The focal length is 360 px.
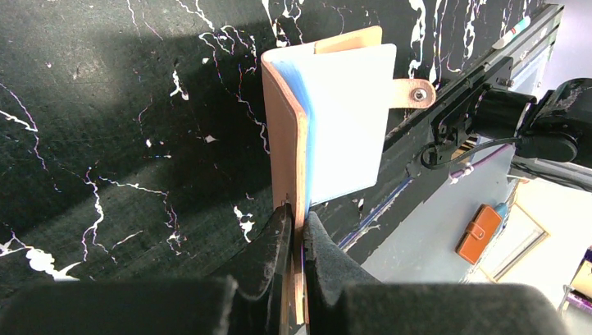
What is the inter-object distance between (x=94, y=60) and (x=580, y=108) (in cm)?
42.5

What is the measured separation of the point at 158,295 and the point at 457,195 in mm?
577

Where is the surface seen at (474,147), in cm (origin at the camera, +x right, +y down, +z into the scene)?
(23.4, -2.6, 46.0)

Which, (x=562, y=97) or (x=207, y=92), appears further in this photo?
(x=562, y=97)

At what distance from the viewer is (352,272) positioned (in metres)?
0.081

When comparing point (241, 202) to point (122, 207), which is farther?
point (241, 202)

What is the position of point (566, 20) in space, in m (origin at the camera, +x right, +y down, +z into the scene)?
(0.447, -0.243, 0.571)

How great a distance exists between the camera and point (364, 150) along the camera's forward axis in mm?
214

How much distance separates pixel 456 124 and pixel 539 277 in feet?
8.761

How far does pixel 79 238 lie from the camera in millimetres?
169

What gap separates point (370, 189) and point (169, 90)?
22.9 cm

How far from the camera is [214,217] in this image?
0.223 m

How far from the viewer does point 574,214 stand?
266.5cm

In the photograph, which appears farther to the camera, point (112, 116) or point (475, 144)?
point (475, 144)

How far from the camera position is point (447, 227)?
56.1 cm

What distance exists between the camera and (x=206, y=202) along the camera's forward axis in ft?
0.703

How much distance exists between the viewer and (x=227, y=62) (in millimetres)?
191
